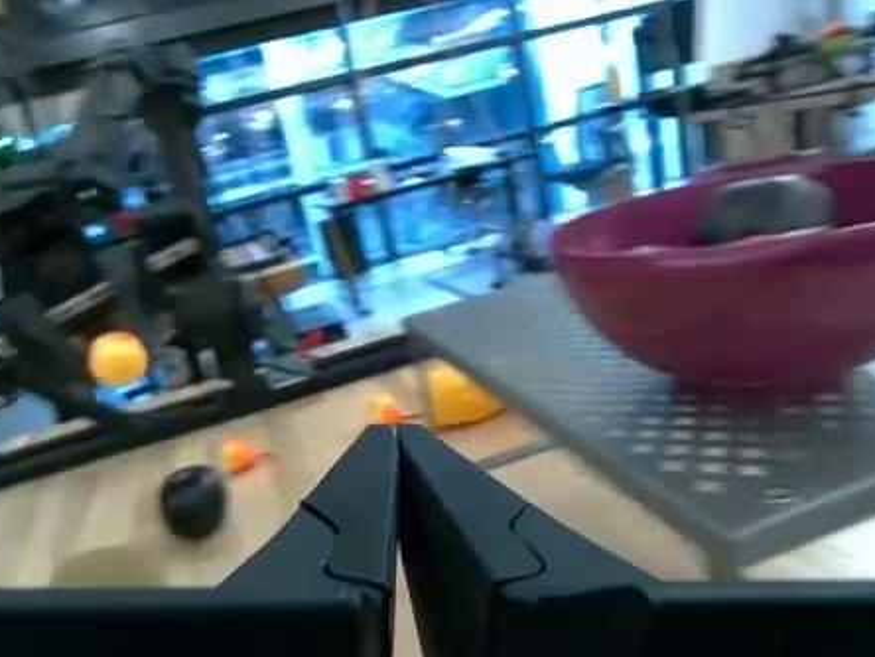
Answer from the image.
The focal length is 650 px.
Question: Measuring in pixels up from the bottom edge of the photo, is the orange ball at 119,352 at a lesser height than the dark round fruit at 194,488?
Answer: no

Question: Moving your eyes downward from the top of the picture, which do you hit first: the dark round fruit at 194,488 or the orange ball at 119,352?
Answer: the orange ball

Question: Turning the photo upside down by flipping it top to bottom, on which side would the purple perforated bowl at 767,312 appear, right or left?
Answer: right

